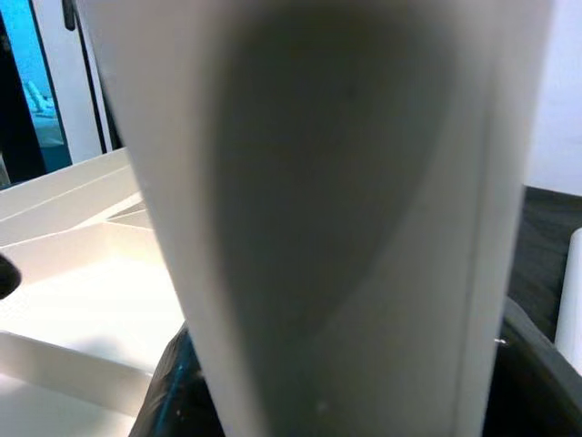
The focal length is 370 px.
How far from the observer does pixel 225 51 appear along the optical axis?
0.041m

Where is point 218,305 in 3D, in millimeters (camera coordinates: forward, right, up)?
(55, -11, -14)

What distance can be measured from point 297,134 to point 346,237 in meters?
0.014

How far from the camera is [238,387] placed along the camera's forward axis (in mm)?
61

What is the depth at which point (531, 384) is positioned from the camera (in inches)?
2.38

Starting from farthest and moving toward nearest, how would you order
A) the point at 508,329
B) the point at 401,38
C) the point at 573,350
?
the point at 573,350
the point at 508,329
the point at 401,38

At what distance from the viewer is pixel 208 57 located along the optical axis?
0.042 m

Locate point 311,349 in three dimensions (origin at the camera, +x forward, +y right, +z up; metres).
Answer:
(0.054, 0.003, -0.020)

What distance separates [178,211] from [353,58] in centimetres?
3.1

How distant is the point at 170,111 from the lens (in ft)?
0.152

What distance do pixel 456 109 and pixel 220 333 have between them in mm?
46

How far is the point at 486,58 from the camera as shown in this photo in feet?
0.148

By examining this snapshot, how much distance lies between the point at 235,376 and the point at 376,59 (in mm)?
51

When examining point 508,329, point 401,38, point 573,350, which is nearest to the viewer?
point 401,38

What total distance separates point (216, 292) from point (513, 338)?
0.171 feet

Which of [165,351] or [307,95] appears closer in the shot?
[307,95]

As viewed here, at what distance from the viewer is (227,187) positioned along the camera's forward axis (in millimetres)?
47

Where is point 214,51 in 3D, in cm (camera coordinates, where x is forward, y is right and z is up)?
(4.1, -0.9, 1.8)

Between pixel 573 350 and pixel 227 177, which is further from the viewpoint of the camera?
pixel 573 350

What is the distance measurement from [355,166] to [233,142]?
15 millimetres

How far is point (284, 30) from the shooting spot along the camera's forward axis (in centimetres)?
3.9

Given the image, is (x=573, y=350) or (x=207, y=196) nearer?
(x=207, y=196)

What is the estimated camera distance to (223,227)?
4.9 cm
